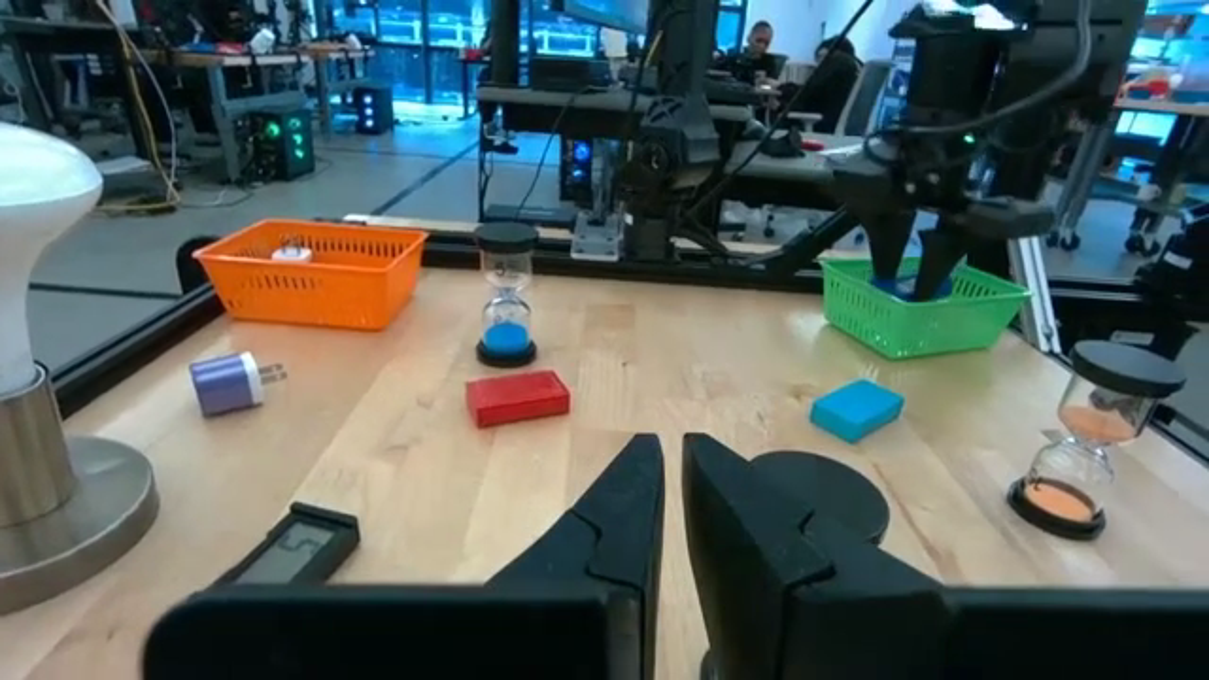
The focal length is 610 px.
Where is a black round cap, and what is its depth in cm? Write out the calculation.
Position in the image: (505, 237)
Opposite edges: (476, 238), (537, 238)
Apparent size = 537 - 476 = 61 px
Actual size ≈ 4.1 cm
Distance from the camera = focal length * actual size / apparent size = 610 * 4.1 / 61 = 41.0 cm
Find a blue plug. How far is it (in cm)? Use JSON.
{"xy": [862, 407], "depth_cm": 40.9}
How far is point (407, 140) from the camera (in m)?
4.443
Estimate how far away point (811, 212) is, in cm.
98.0
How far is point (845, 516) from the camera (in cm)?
18.0
